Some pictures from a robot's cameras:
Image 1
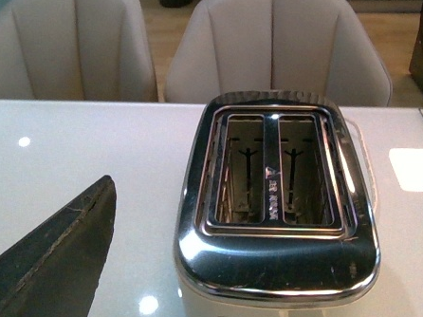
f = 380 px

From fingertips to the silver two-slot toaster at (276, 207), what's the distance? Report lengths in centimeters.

19.5 cm

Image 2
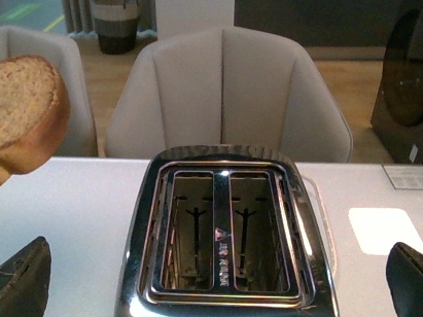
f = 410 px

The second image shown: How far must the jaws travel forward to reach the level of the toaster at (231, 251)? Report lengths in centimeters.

15.2 cm

